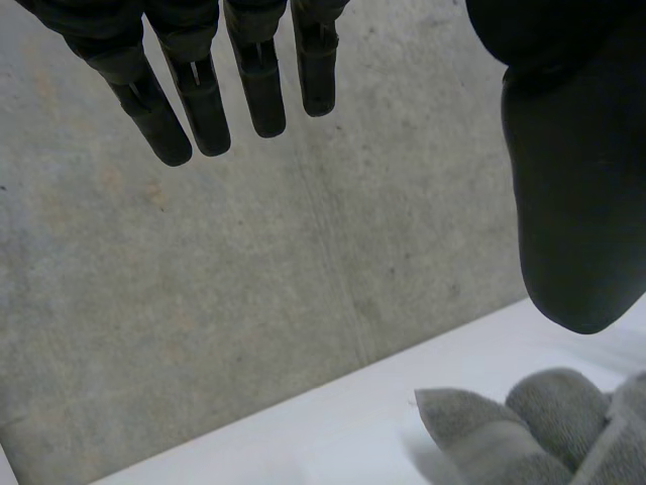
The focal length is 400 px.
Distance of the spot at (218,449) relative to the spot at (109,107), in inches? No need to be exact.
21
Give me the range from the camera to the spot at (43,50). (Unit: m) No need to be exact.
0.57
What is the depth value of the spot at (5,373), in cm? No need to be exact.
58
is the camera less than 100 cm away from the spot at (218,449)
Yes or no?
yes
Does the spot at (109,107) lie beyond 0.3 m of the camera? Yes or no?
yes
